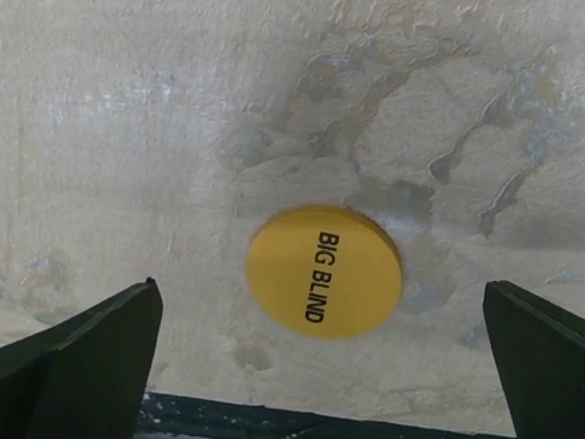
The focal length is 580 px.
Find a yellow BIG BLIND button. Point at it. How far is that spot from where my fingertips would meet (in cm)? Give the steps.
Where the fingertips would meet: pixel (322, 291), depth ≈ 14.6 cm
Yellow BIG BLIND button: pixel (323, 260), depth ≈ 17.4 cm
Forward = object depth - fingertip depth = 17.4 - 14.6 = 2.8 cm
Right of the fingertips ≈ 0.0 cm
Down from the fingertips ≈ -0.2 cm
Straight-line distance = sqrt(forward^2 + right^2 + down^2) = sqrt(2.8^2 + 0.0^2 + (-0.2)^2) = 2.8 cm
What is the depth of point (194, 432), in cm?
22.1
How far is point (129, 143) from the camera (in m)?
0.169
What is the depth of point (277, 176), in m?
0.167
